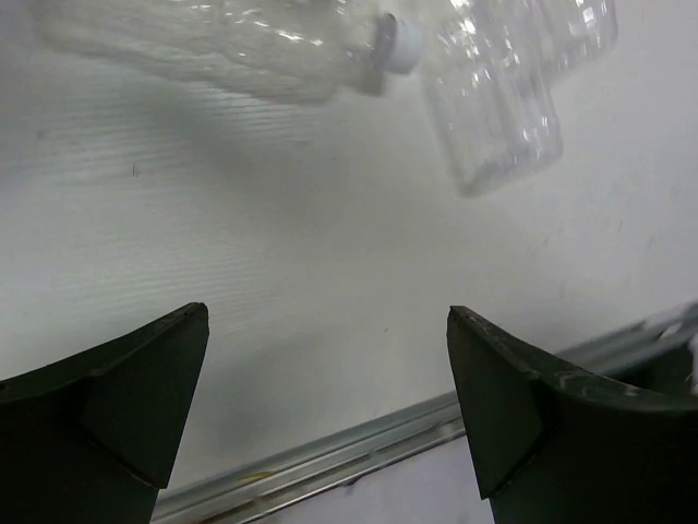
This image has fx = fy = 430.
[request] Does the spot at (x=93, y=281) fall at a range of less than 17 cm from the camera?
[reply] No
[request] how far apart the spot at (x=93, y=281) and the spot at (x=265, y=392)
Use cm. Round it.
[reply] 13 cm
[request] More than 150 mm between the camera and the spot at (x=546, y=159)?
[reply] Yes
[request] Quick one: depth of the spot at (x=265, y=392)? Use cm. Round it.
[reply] 29 cm
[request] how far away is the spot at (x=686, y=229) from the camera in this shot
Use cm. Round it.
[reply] 46 cm
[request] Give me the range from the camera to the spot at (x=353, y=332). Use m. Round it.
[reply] 0.31 m
